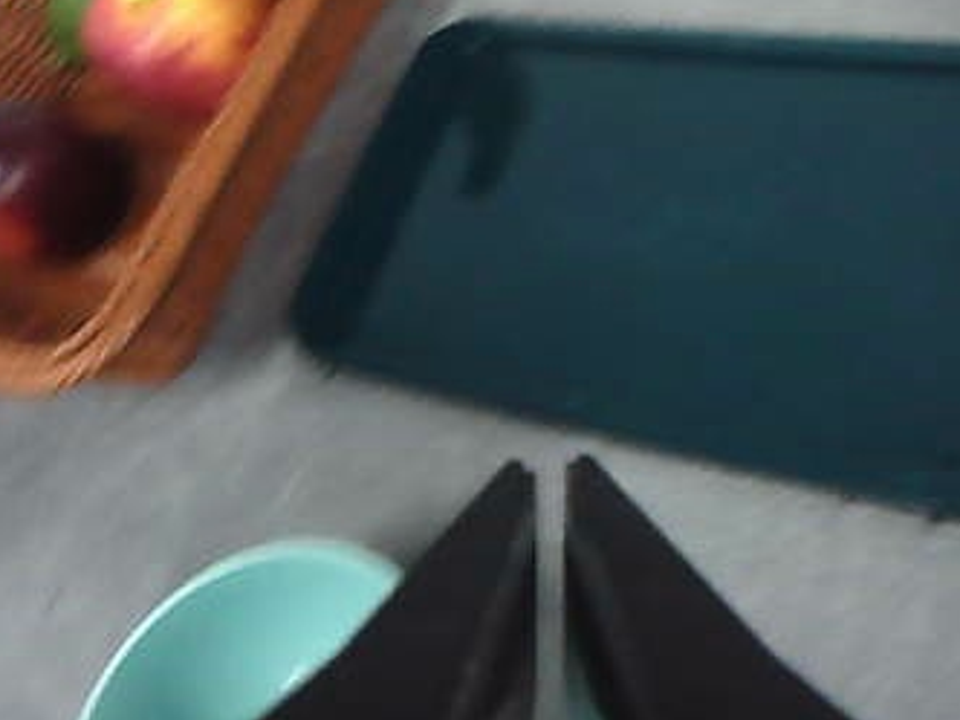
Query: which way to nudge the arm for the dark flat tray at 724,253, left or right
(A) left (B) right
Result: (B)
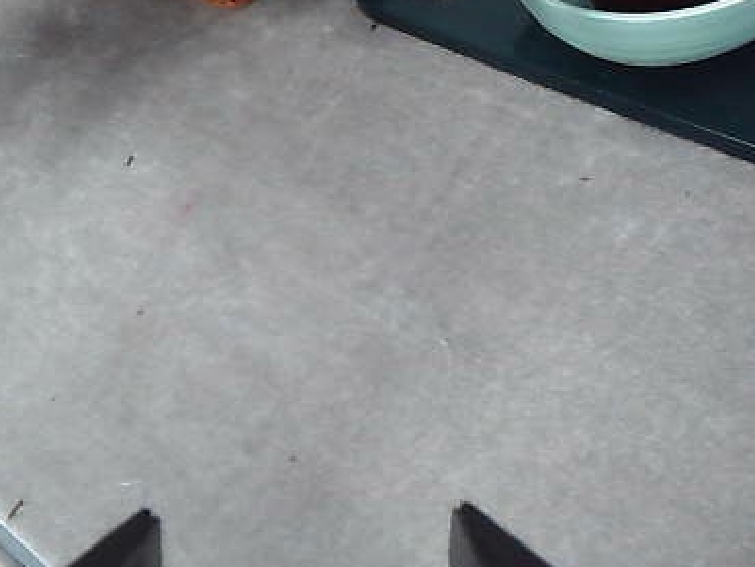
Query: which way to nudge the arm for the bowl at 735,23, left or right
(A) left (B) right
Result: (B)
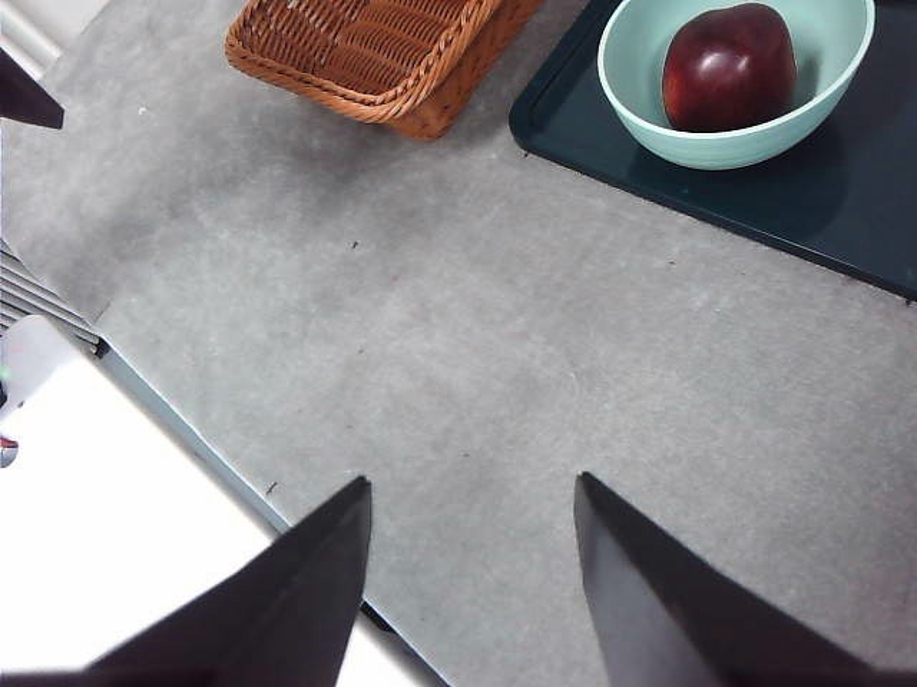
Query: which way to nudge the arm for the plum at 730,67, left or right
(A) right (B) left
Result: (A)
